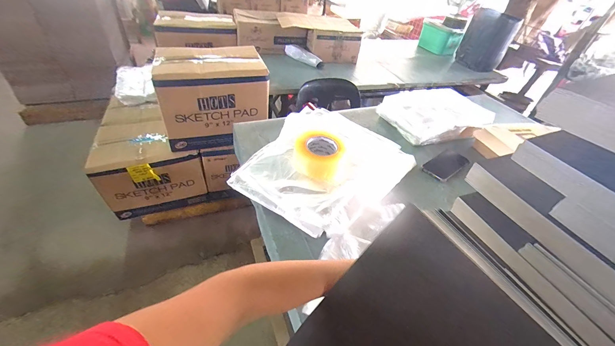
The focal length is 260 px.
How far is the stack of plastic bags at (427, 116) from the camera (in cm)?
94.9
